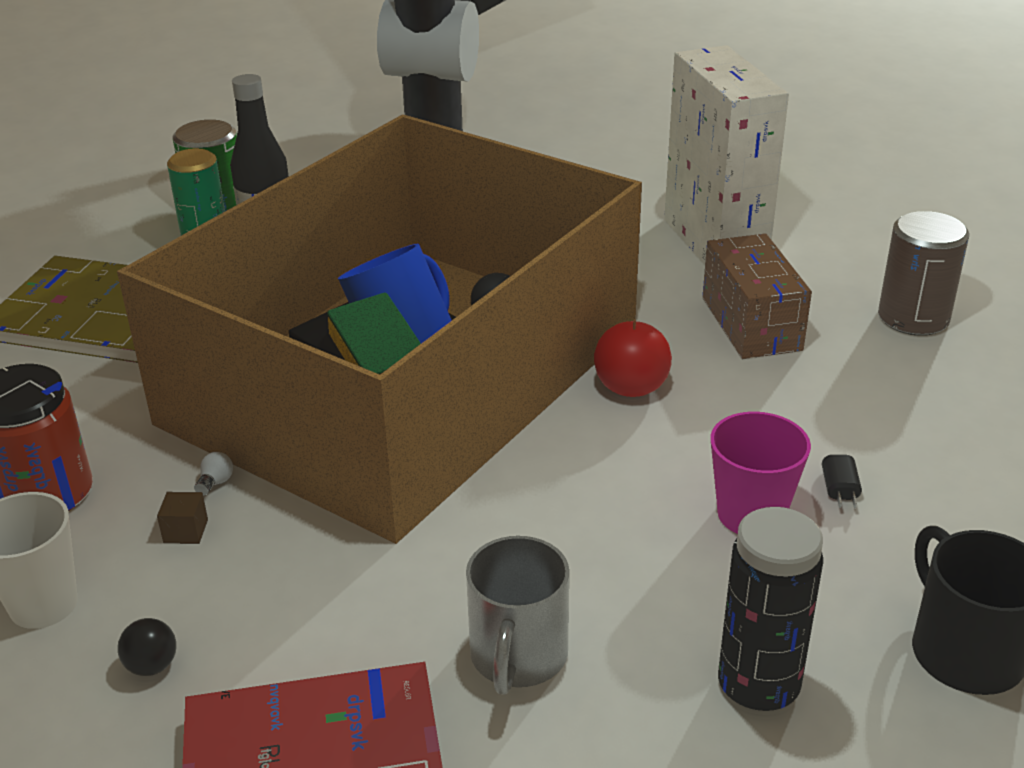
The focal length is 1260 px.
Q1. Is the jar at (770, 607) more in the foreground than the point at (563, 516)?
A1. Yes

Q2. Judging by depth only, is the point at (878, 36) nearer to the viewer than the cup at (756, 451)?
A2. No

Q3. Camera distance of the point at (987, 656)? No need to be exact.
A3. 90 cm

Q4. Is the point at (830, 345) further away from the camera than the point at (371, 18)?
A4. No

